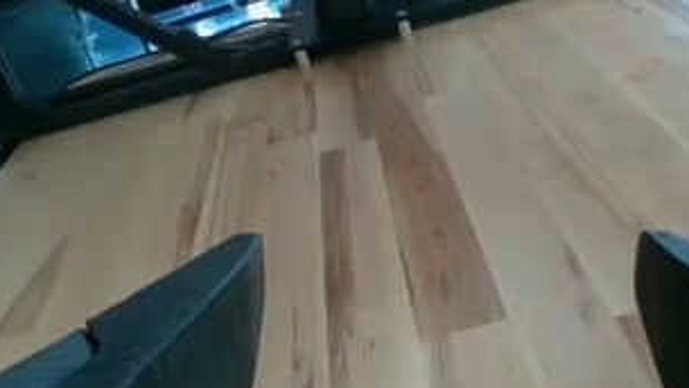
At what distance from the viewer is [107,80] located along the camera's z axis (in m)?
0.82

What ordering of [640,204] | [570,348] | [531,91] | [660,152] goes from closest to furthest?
[570,348] → [640,204] → [660,152] → [531,91]

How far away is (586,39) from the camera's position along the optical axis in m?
0.60

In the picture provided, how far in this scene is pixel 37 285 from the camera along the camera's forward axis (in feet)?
1.66

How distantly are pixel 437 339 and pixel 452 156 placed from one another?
0.569ft

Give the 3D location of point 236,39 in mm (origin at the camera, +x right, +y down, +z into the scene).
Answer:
(-116, -168, 791)

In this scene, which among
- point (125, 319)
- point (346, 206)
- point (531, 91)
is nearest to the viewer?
point (125, 319)

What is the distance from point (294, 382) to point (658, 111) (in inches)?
11.48

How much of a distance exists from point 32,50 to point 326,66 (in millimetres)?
346

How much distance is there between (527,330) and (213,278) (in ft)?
0.90

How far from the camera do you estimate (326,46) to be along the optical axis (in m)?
0.73

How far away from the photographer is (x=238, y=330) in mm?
94

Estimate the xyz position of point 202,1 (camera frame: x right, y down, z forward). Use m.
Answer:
(-0.214, -0.293, 1.103)

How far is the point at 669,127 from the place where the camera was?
0.45 metres

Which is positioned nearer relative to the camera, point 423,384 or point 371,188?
point 423,384

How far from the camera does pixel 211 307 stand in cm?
8.3

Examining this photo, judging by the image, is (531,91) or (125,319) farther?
(531,91)

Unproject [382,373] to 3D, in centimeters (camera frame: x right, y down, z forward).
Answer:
(1.8, 8.2, 34.4)

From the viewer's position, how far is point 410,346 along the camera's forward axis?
13.87 inches

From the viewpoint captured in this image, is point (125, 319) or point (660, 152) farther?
point (660, 152)

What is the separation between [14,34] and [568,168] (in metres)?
0.63

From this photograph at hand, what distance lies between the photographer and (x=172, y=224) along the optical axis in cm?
52.5

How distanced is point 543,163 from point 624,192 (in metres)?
0.06
